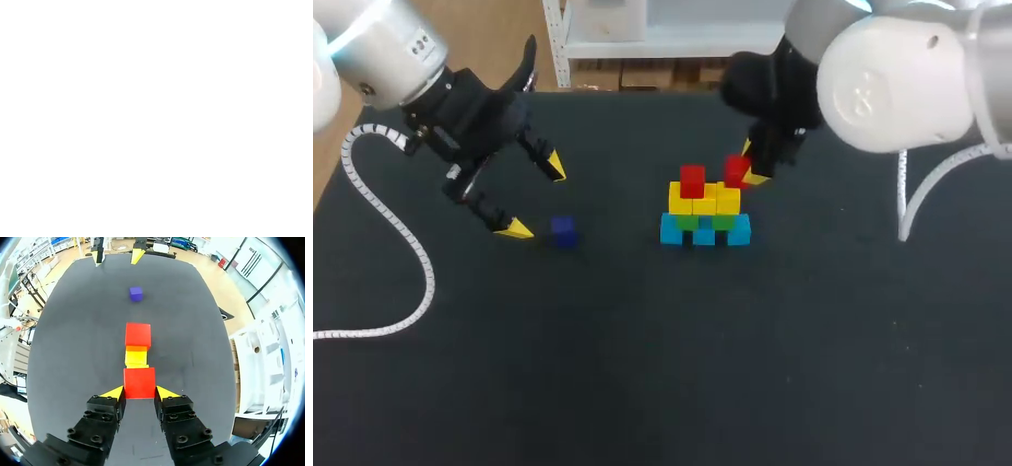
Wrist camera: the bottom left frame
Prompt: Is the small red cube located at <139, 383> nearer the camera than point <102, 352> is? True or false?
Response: true

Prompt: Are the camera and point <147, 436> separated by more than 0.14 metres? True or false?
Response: true

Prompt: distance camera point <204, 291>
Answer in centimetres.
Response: 37.1

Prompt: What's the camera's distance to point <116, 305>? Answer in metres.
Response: 0.266

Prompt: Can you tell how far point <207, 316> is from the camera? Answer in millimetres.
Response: 323

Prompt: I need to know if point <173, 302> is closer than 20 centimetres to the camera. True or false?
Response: false

